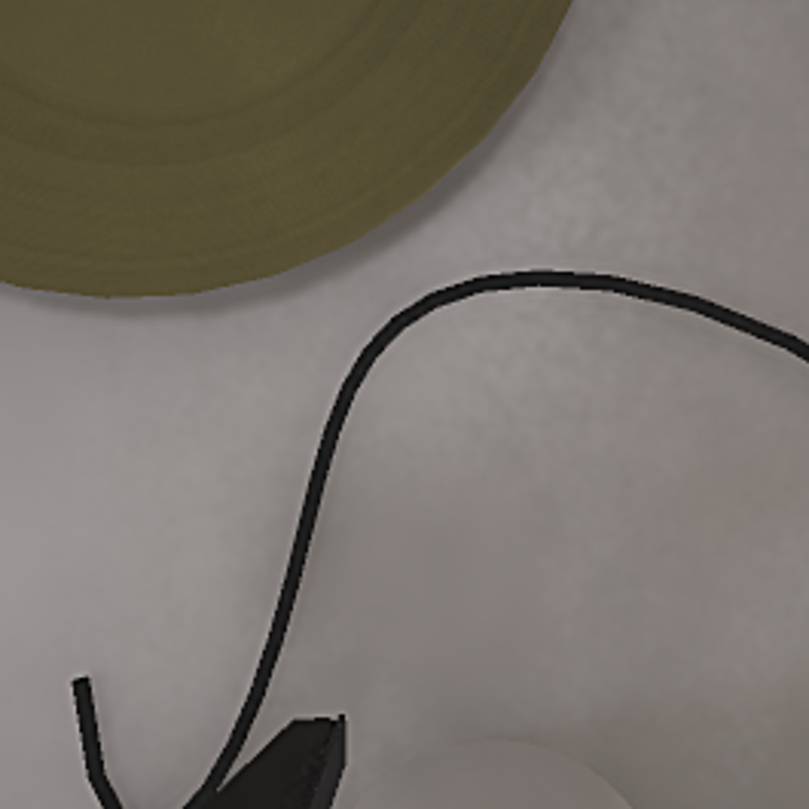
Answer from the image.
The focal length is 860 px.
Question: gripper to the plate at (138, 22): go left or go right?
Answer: Left

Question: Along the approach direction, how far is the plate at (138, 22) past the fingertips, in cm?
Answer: About 6.5 centimeters

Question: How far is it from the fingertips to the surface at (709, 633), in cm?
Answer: About 7.4 centimeters

